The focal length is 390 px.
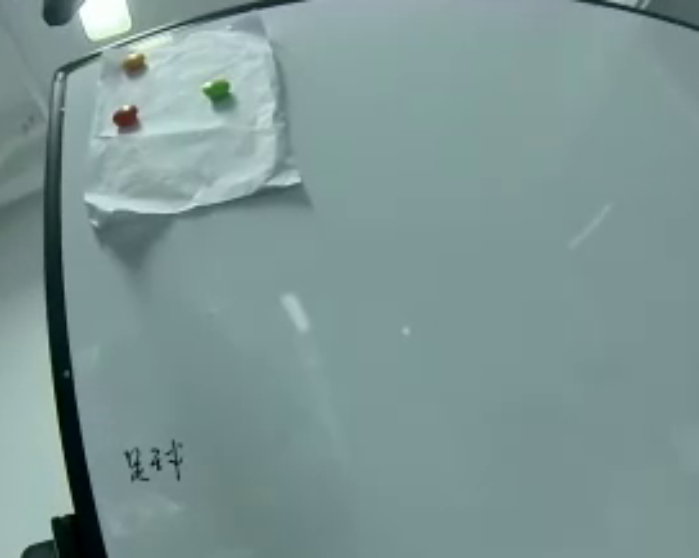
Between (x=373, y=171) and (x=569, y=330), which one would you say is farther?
(x=373, y=171)

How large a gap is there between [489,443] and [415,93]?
36.3cm

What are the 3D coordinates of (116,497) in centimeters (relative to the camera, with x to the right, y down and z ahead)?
(-17.7, 15.3, 22.9)

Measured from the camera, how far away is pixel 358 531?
0.763 ft

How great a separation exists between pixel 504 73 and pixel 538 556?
518mm

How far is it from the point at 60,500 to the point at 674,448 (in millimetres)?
2272

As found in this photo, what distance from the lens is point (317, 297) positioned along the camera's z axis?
1.029 feet

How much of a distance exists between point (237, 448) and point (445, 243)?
0.242 m

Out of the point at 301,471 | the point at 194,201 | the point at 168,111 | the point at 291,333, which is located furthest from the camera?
the point at 168,111

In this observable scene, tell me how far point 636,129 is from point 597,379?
359 millimetres

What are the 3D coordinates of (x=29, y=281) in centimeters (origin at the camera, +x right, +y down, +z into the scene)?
(-190.2, -11.8, 198.5)

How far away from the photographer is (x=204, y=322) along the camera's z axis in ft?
0.978

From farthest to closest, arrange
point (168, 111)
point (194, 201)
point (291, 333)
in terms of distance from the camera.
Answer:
point (168, 111) → point (194, 201) → point (291, 333)

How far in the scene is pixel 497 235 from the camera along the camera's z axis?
35.6 cm

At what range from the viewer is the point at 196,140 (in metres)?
0.386

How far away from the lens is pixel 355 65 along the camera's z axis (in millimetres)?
450

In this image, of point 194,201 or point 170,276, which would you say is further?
point 194,201

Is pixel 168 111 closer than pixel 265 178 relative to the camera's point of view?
No

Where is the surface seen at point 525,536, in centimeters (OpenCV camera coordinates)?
(14.1, 18.4, 23.8)

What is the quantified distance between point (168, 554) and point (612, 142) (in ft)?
2.033

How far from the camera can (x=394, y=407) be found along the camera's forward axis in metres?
0.277

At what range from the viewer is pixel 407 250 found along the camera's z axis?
0.339 meters

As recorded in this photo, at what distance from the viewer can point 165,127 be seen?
15.61 inches
